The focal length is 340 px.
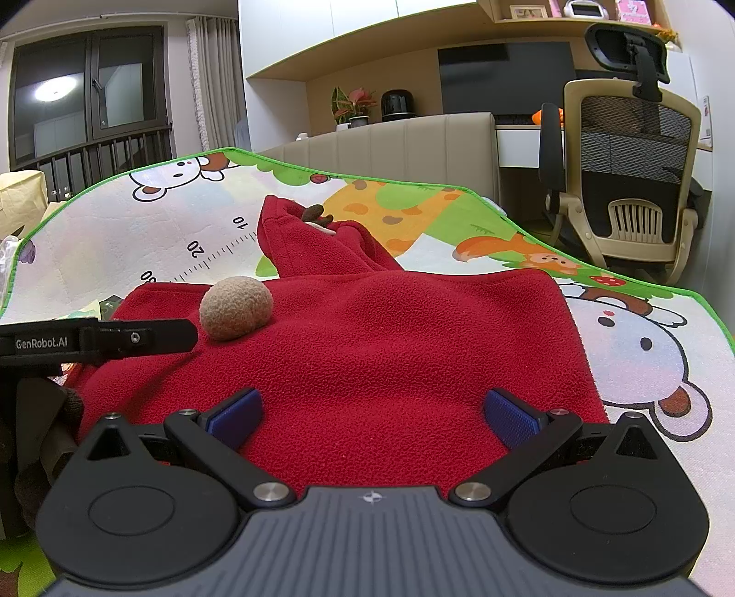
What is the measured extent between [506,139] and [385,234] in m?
0.881

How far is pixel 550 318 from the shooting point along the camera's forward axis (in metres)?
0.147

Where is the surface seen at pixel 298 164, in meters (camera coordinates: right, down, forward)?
(-0.374, -0.749, 1.597)

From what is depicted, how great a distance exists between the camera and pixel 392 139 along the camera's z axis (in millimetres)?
1307

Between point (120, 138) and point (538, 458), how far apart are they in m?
2.846

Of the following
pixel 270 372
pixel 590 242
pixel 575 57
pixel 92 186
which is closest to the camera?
pixel 270 372

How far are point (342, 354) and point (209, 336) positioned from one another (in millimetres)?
86

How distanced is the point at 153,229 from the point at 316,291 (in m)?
0.492

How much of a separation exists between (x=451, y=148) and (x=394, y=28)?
736 millimetres

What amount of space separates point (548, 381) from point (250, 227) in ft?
1.893

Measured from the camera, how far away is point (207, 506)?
0.049m

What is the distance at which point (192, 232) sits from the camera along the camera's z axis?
0.537 metres

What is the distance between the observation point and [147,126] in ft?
6.187

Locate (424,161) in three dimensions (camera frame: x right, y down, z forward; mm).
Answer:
(209, -604, 1273)

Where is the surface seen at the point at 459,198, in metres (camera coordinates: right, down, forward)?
(0.187, -0.247, 0.697)

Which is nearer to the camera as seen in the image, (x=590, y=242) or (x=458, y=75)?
(x=590, y=242)

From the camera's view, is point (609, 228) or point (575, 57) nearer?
point (609, 228)

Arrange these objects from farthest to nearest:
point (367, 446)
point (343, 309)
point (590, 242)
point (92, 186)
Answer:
point (590, 242), point (92, 186), point (343, 309), point (367, 446)

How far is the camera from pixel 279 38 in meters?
1.426

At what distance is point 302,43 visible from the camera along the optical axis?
138.2 centimetres

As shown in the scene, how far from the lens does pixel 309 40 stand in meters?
1.354

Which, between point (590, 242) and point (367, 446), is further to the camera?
point (590, 242)

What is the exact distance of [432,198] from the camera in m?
0.701
